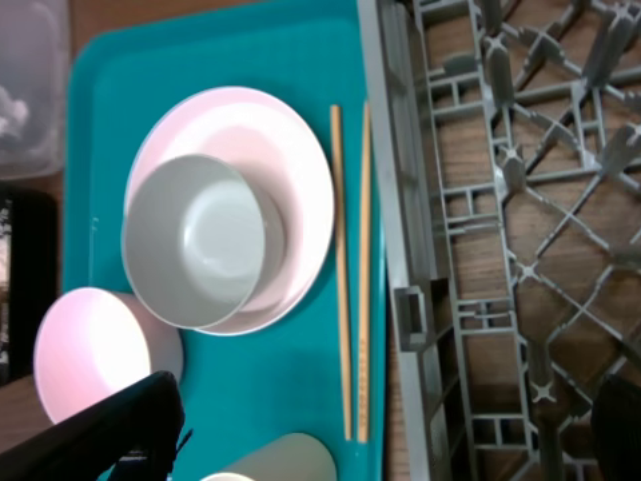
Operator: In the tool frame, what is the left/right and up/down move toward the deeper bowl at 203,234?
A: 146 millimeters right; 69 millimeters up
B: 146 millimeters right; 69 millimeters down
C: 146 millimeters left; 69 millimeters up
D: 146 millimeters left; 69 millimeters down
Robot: D
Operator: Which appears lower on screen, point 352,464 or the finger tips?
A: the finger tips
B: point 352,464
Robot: B
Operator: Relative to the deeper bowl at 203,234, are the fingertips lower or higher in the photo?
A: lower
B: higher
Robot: A
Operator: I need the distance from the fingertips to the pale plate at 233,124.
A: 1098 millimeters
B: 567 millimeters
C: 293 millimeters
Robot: C
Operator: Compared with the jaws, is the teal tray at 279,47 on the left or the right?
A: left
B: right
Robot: A
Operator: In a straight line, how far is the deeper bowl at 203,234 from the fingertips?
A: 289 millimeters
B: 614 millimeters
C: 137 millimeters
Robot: A
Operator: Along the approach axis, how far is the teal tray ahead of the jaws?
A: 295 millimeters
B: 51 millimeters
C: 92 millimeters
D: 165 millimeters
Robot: A
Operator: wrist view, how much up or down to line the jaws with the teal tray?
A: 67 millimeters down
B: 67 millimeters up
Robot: B
